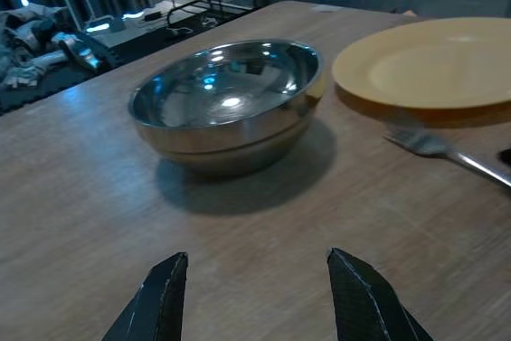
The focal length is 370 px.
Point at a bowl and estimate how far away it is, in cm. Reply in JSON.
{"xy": [226, 110], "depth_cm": 33.7}
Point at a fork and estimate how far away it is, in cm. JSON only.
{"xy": [415, 139], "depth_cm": 30.0}
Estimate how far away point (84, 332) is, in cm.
23.2
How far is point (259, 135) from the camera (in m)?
0.268
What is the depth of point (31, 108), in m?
0.584
